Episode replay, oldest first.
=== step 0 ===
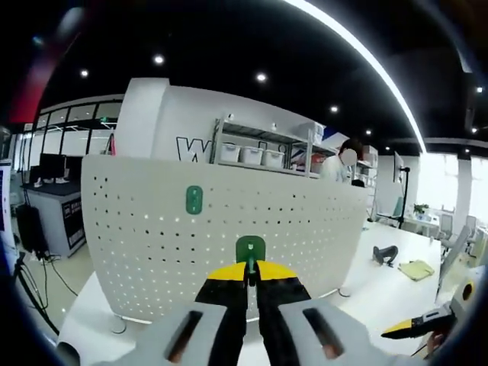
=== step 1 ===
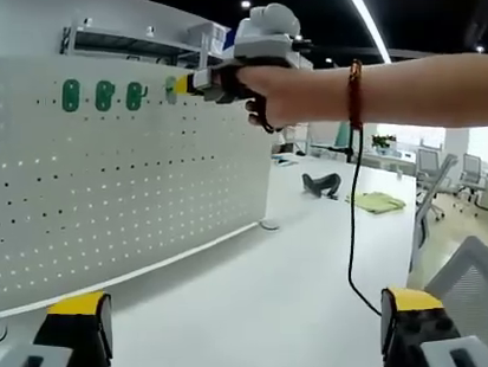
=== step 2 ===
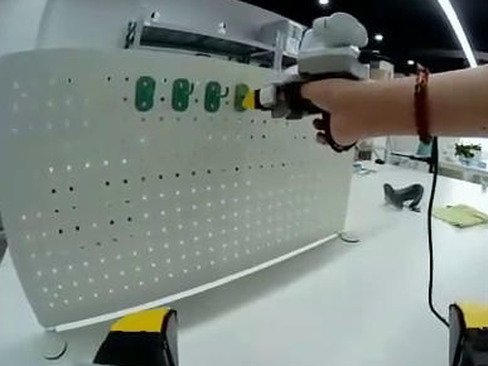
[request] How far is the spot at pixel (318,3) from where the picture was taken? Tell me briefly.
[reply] Roughly 319 cm.
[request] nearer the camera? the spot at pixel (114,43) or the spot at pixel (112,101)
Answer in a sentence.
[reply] That's the spot at pixel (112,101).
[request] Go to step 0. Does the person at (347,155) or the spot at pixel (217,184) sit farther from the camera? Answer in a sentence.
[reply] The farther one is the person at (347,155).
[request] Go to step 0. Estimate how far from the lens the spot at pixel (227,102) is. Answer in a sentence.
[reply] The spot at pixel (227,102) sits about 257 cm away.
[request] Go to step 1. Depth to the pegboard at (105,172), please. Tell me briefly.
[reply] 34 cm from the camera.
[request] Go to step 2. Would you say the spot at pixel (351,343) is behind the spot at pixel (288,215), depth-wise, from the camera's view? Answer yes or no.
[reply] no
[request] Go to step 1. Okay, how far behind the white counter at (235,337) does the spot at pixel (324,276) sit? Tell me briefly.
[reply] Around 16 cm deeper.
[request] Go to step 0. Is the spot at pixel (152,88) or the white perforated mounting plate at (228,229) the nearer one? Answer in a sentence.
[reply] It's the white perforated mounting plate at (228,229).
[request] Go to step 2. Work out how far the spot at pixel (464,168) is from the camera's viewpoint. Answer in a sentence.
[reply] The depth is 246 cm.
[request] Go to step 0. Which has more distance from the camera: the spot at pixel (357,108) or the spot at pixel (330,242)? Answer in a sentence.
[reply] The spot at pixel (357,108) is deeper.
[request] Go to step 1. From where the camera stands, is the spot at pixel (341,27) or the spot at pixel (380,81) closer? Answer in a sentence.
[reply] The spot at pixel (380,81) is nearer.
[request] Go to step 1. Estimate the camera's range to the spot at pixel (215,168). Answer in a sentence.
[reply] It's roughly 52 cm from the lens.
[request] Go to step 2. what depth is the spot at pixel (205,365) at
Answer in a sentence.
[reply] The spot at pixel (205,365) sits about 28 cm away.
